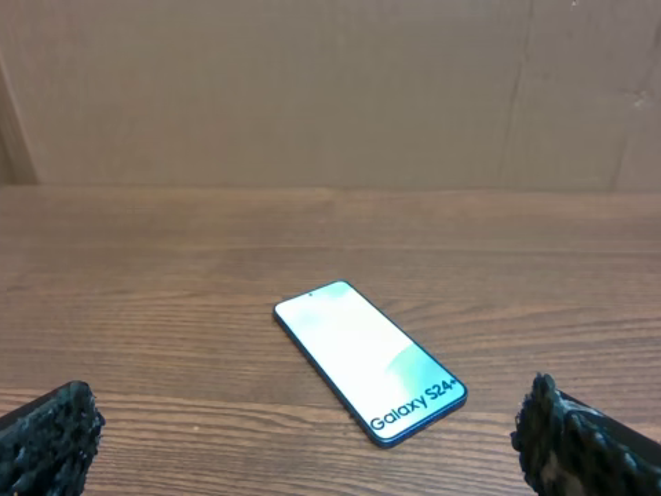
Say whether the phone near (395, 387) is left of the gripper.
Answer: No
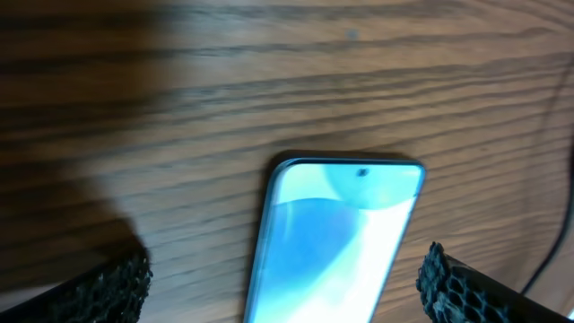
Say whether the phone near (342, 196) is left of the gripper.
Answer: No
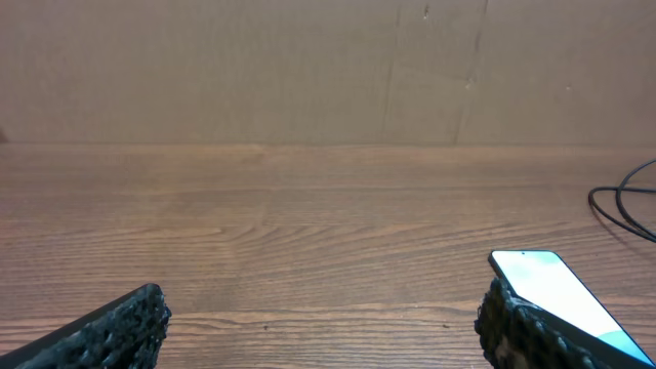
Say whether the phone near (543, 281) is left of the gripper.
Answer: No
